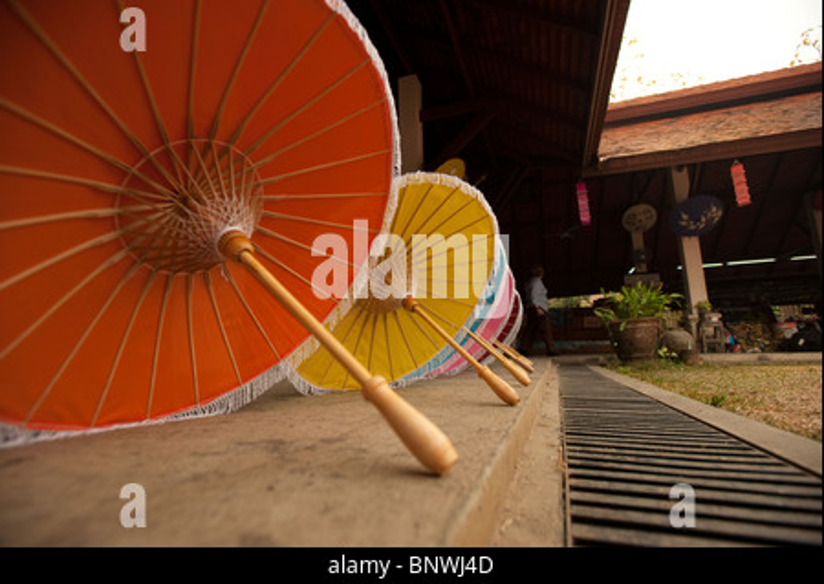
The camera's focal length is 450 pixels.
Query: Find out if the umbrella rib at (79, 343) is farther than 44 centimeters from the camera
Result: Yes.
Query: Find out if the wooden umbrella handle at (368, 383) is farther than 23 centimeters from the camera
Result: Yes.
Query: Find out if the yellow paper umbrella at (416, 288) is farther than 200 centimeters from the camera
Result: No.
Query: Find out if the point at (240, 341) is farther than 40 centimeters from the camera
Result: Yes.
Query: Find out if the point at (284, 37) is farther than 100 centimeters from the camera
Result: No.
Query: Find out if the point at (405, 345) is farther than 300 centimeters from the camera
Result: No.
